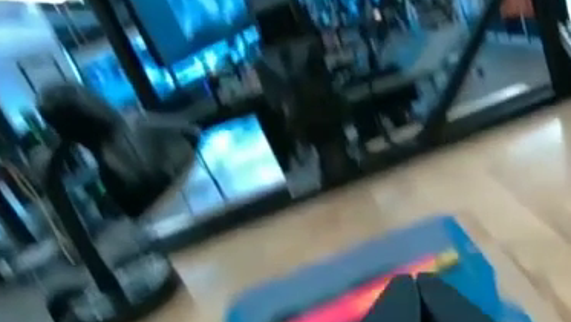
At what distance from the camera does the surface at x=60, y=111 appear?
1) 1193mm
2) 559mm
2) 559mm
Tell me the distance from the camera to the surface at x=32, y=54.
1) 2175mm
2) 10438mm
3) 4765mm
3) 4765mm
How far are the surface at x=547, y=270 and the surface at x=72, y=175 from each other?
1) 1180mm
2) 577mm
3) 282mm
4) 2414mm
2) 577mm
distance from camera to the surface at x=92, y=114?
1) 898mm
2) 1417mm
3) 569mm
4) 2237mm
3) 569mm
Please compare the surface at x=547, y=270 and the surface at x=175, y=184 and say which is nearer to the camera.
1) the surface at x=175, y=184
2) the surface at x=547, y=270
2) the surface at x=547, y=270
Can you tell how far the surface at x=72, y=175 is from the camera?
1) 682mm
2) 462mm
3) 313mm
1) 682mm
